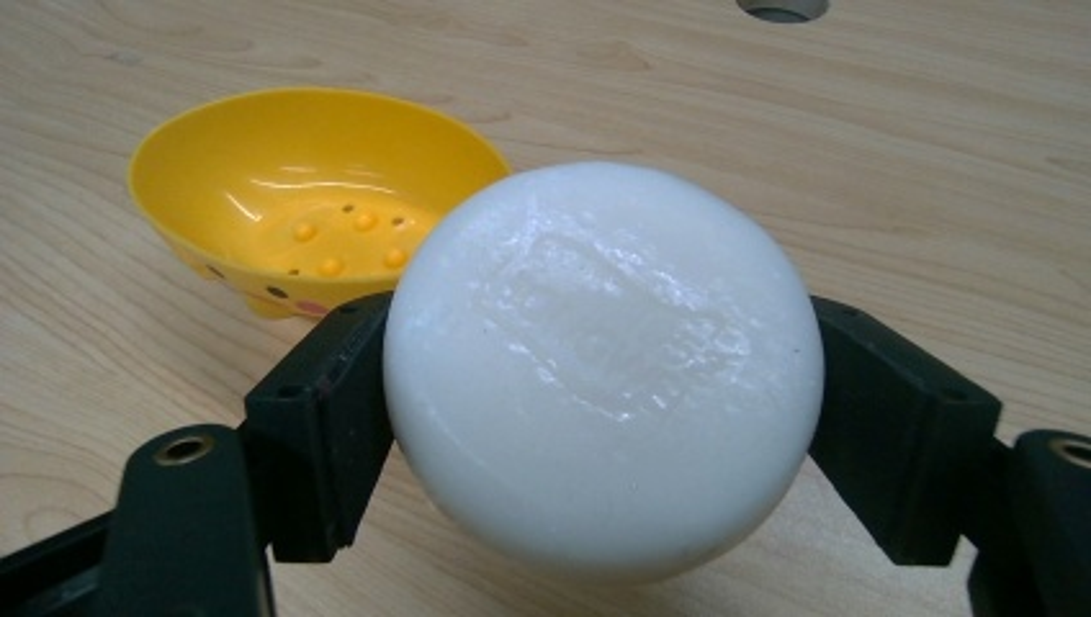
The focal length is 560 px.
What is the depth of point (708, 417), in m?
0.074
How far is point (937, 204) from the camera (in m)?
0.218
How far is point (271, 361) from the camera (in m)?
0.193
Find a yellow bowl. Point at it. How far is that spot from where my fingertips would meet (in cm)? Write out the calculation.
Where the fingertips would meet: pixel (588, 340), depth ~ 11.2 cm
Yellow bowl: pixel (297, 183), depth ~ 19.6 cm
Forward = object depth - fingertip depth = 19.6 - 11.2 = 8.4 cm
Right of the fingertips ~ -9.6 cm
Down from the fingertips ~ -5.0 cm
Total distance = sqrt(forward**2 + right**2 + down**2) = sqrt(8.4**2 + (-9.6)**2 + (-5.0)**2) = 13.7 cm
